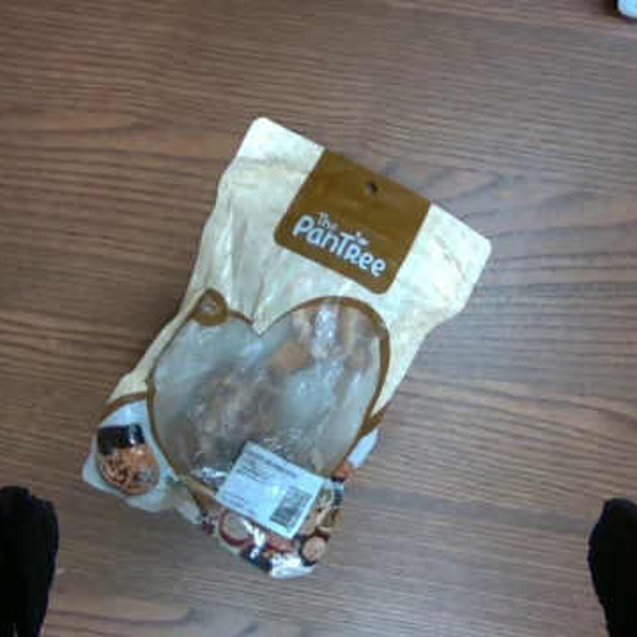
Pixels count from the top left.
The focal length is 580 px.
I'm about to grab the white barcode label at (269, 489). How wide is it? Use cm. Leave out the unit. 4.8
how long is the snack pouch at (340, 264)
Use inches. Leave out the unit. 8.6
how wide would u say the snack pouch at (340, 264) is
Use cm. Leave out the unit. 13.1
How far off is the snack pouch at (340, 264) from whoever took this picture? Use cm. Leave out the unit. 30.7
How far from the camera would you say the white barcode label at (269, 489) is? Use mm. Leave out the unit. 308
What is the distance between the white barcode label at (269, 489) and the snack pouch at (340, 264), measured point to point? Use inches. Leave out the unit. 5.0
